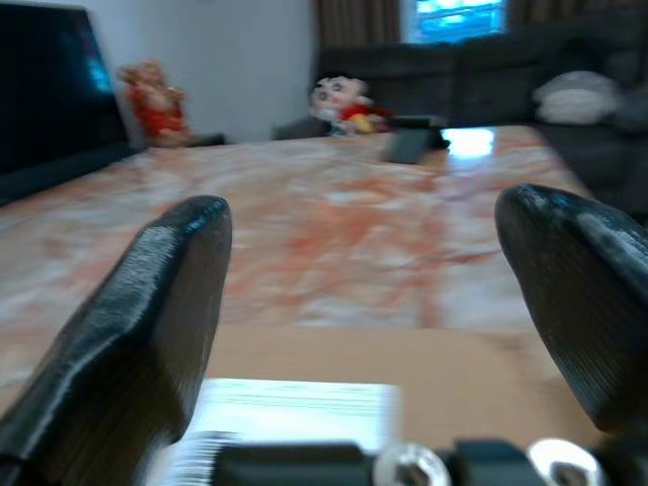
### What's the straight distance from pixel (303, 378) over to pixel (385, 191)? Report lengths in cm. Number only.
34.2

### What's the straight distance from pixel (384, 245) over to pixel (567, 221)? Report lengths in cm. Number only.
31.4

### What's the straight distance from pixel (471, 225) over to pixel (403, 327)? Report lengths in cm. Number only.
17.5

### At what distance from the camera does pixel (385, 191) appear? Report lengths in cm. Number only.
51.9

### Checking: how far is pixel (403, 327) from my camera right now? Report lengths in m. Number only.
0.269

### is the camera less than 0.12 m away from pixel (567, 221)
Yes.

